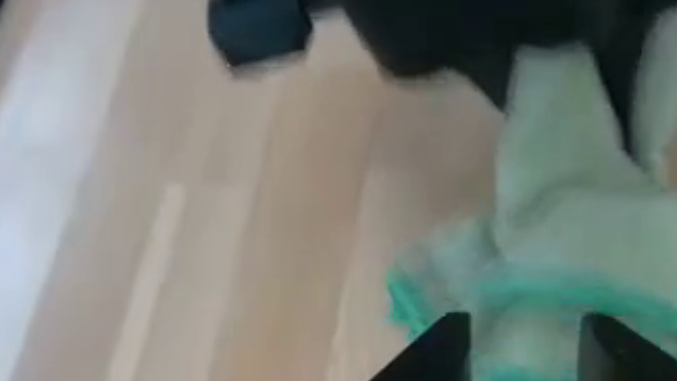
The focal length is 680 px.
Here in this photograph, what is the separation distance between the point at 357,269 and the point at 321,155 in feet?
0.175

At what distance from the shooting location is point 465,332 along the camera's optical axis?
0.307ft

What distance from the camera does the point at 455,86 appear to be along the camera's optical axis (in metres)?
0.263

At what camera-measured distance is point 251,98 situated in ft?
1.003

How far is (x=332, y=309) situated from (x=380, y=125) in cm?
7.5

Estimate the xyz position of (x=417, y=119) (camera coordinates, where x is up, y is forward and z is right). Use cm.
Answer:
(2.7, 26.3, 3.1)

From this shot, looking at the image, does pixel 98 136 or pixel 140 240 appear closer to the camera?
pixel 140 240

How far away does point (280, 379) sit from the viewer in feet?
0.789

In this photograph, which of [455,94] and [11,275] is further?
[11,275]

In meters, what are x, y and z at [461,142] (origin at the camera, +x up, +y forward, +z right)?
(0.018, 0.250, 0.046)

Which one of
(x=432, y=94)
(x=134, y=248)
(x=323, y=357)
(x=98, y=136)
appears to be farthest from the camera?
(x=98, y=136)

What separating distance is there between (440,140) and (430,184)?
0.018m

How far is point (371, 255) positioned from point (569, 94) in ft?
0.332

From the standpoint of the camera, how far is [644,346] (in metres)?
0.082

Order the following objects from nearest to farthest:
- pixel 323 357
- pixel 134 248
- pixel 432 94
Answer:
pixel 323 357 → pixel 432 94 → pixel 134 248

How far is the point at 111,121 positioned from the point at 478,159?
0.180 meters

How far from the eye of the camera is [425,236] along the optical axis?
0.787 ft

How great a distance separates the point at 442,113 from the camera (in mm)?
260

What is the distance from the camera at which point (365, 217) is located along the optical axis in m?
0.254

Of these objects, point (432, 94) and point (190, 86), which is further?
point (190, 86)

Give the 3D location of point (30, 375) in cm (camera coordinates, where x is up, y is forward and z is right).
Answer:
(-7.4, 29.0, -12.0)

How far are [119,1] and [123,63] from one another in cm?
4.3

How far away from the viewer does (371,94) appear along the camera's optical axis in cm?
27.8
